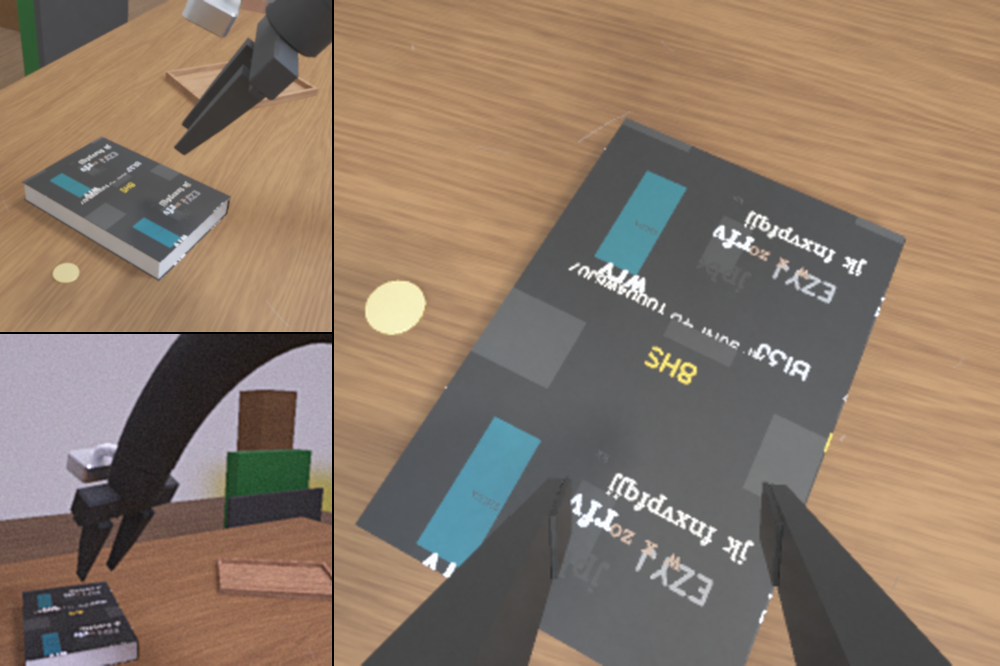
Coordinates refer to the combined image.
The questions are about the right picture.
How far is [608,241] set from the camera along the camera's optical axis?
0.240 m

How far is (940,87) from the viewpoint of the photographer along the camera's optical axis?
0.320 metres

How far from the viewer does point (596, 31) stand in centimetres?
32.0

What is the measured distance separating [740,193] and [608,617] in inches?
6.95

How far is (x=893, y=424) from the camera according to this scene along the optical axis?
0.808ft

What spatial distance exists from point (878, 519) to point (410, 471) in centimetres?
18.1

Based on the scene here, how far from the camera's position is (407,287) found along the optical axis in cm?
25.3

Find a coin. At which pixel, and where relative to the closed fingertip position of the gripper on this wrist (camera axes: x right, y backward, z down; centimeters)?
[396, 307], offset (-12.0, -12.5, -4.9)

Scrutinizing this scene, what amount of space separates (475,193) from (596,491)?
0.525 ft

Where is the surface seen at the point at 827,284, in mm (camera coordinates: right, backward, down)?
(67, -239, -20)

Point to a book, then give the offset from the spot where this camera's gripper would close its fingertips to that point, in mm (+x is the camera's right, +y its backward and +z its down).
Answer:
(650, 398), offset (-6, -91, -13)

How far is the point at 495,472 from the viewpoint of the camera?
0.202 metres

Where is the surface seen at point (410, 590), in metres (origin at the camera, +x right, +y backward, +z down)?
(-0.096, -0.210, 0.096)

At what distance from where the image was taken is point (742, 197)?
0.252 m

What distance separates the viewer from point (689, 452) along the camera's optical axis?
8.24 inches
